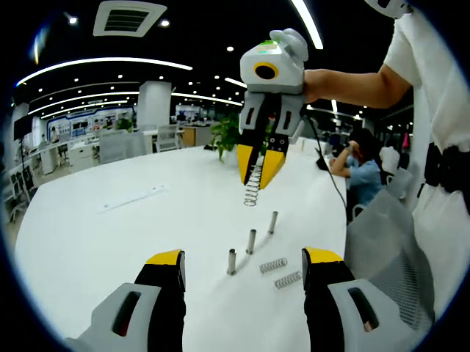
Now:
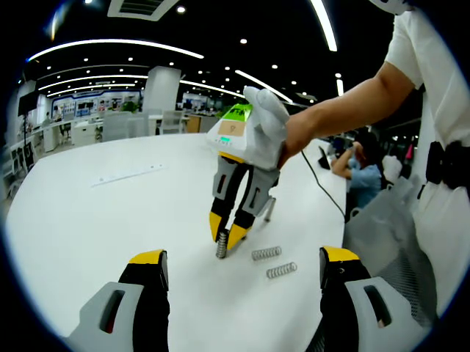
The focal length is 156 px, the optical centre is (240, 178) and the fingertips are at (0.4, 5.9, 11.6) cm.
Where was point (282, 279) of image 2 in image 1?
[289, 287]
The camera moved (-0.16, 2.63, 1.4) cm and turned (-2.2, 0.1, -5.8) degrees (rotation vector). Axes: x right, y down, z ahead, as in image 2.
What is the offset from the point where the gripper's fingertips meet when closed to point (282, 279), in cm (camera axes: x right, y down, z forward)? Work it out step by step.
Match in image 1: (289, 287)
Lens distortion: too large to triangulate
Depth by eye ≈ 20.5 cm
Right of the camera ≈ 6.7 cm
Down from the camera ≈ 16.1 cm
From the fingertips = (right, down, depth) - fingertips = (6.7, 16.1, 20.5) - (0.4, 5.9, 11.6) = (6.3, 10.2, 8.9) cm
Between the fingers? no
